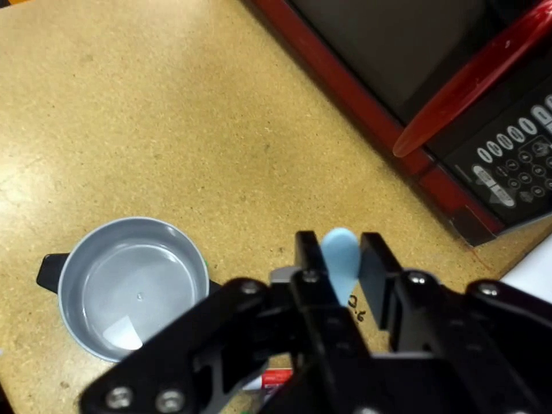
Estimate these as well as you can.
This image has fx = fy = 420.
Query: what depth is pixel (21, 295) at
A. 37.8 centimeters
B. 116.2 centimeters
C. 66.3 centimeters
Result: A
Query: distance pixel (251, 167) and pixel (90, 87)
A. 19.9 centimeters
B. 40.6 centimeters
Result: A
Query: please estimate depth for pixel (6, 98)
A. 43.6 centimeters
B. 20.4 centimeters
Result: A
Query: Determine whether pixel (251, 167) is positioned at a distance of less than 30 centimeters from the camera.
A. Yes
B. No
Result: B
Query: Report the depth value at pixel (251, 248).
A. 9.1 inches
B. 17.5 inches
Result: B
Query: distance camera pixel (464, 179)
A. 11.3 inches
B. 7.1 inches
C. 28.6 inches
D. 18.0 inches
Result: D
